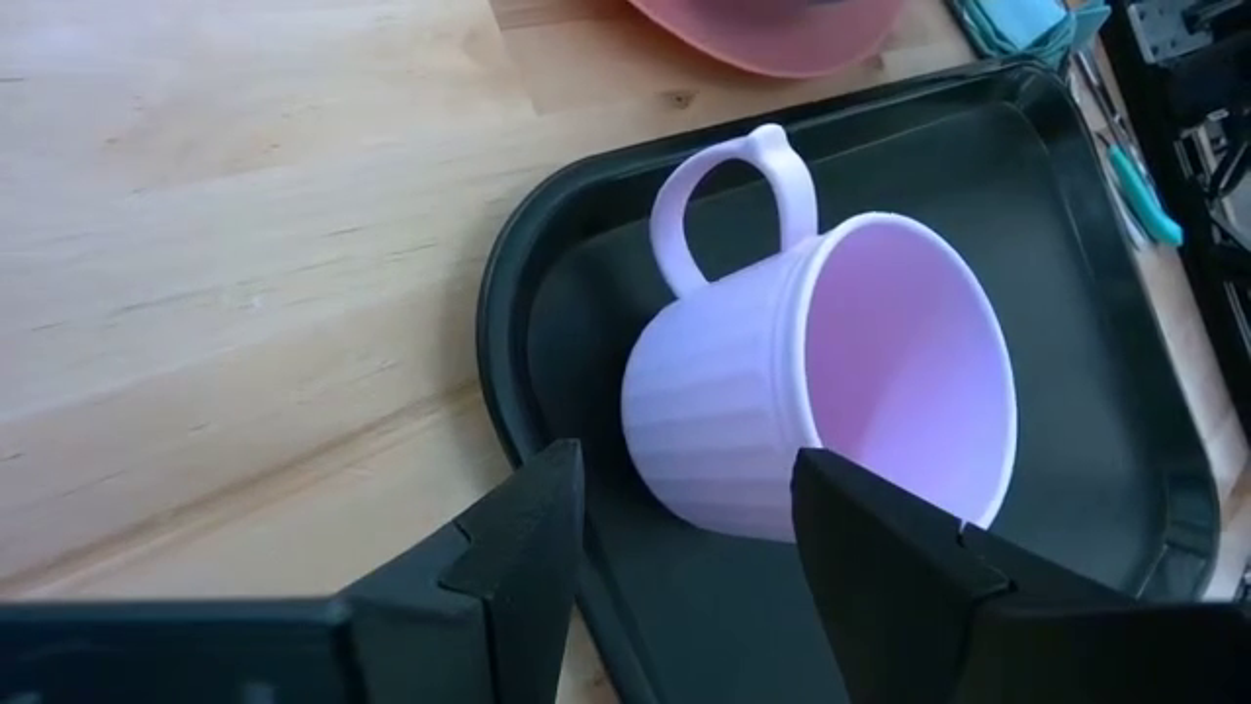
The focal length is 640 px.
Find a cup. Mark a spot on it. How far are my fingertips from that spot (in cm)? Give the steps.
Where the fingertips would meet: at (689, 469), depth ≈ 11.0 cm
Cup: at (831, 351), depth ≈ 20.8 cm
Forward = object depth - fingertip depth = 20.8 - 11.0 = 9.8 cm
Right of the fingertips ≈ 5.6 cm
Down from the fingertips ≈ -2.2 cm
Distance = √(forward² + right² + down²) = √(9.8² + 5.6² + (-2.2)²) = 11.5 cm
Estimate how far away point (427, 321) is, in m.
0.19
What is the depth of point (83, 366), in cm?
14.1
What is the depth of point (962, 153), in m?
0.36
